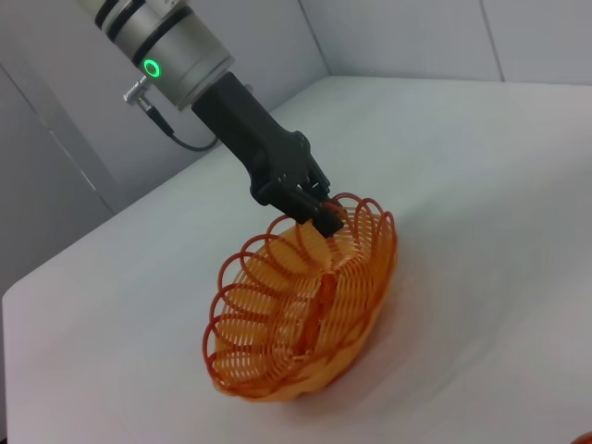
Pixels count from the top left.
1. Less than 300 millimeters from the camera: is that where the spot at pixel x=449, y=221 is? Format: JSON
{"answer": false}
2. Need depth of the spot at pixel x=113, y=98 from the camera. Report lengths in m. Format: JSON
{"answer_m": 0.797}
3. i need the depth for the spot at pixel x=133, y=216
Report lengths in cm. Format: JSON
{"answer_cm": 78.0}
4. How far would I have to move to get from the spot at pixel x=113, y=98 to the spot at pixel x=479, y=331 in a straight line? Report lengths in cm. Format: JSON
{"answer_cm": 64.4}
